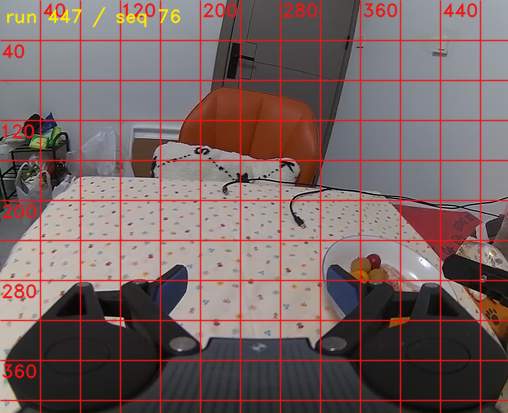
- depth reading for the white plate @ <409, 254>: 13.0 in
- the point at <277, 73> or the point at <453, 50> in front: The point at <453, 50>
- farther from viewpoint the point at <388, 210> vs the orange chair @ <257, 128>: The orange chair @ <257, 128>
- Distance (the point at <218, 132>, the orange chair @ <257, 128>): 5.3 in
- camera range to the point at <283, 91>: 61.1 in
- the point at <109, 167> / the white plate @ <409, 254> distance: 58.3 in
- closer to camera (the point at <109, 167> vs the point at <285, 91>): The point at <109, 167>
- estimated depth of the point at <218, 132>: 33.6 in
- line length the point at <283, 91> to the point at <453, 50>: 42.7 in
